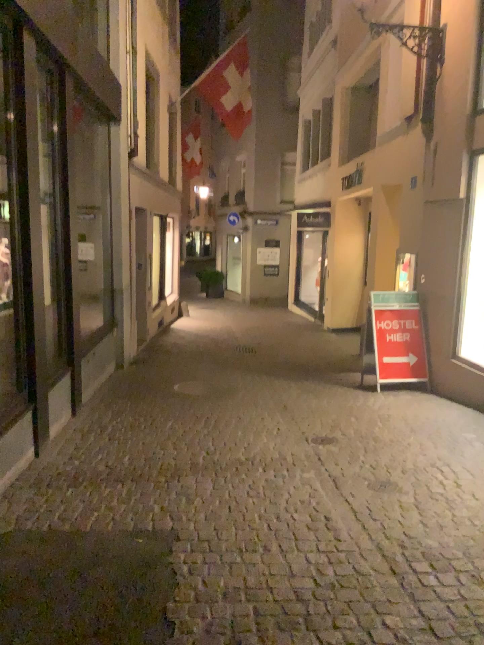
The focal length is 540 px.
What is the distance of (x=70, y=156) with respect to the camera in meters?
4.85

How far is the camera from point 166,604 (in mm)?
2316

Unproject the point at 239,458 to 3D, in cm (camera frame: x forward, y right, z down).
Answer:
(409, -1, 109)

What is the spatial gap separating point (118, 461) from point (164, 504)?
0.78 metres

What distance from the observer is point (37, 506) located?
317cm

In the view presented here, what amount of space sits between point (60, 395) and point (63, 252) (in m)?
1.26

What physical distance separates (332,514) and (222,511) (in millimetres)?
666

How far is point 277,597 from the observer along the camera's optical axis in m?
2.40

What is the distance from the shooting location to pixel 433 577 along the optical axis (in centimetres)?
260

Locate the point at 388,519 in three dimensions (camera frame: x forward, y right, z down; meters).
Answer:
(3.19, 0.87, 1.21)

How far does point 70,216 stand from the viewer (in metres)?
4.86

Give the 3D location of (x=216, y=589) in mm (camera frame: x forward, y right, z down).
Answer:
(2430, -109, 1237)

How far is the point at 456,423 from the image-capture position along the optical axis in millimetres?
4910

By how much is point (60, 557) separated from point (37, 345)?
1.80 meters

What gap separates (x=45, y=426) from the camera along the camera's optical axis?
168 inches

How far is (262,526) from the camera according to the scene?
3041mm

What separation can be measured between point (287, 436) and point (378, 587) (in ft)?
7.06
